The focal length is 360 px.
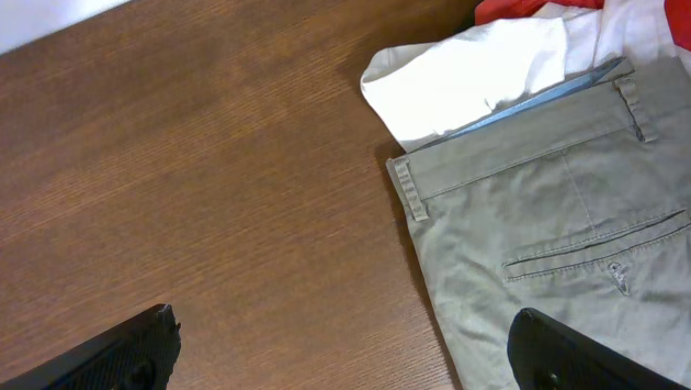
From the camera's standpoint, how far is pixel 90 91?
11.96 inches

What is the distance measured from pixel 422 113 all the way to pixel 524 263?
0.455 ft

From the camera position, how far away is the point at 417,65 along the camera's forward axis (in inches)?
10.29

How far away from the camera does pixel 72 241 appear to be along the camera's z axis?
0.29 metres

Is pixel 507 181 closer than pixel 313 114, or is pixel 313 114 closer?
pixel 507 181

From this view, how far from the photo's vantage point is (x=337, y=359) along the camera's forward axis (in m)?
0.29

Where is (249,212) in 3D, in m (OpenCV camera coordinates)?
(-0.080, 0.015, 0.298)

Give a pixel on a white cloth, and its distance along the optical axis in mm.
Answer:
[467,80], 268 mm

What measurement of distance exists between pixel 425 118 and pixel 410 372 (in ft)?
0.68

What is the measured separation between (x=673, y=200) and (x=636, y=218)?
0.096 ft

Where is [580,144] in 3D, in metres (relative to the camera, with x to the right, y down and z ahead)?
(0.180, -0.039, 0.271)

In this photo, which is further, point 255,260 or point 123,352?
point 255,260

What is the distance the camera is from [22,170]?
29.8cm

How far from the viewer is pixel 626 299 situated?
258 millimetres

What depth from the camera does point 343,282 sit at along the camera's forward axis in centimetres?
29.5

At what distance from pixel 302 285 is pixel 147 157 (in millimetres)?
170

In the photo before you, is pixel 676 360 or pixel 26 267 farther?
pixel 26 267

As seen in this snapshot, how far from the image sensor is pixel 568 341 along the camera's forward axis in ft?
0.24
